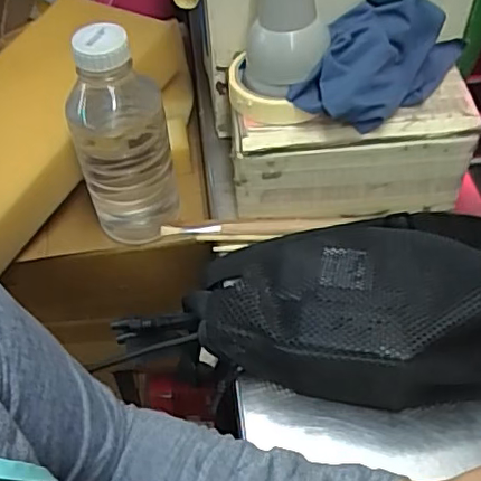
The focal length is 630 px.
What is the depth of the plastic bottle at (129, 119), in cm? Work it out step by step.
Edge pixels: (96, 22), (141, 244)
Real size: about 21.9 cm
Size in pixels = sqrt((141 - 96)^2 + (244 - 22)^2) = 227 px
Distance from the camera = focal length * real size / size in pixels = 630 * 21.9 / 227 = 60.8 cm
